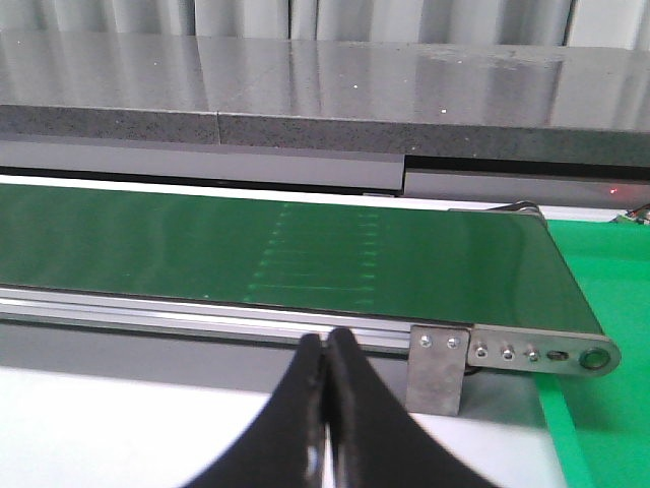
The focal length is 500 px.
How far into the scene is the green mat @ x=604, y=295, counting from the camera? -> 440 mm.
How far into the scene is the metal bracket @ x=439, y=369, counting from the camera? -> 307 mm.
How far into the scene is pixel x=261, y=226, counting from the camera? -> 399 mm.
How far into the scene is pixel x=296, y=358, counting from the camera? -> 98 mm.
How far into the scene is pixel x=283, y=434, counting from the camera? -> 73 mm.
How far into the scene is pixel x=223, y=333, counting from the camera? -> 325 mm.
Please report the distance between the lens and pixel x=120, y=460. -> 296 mm.
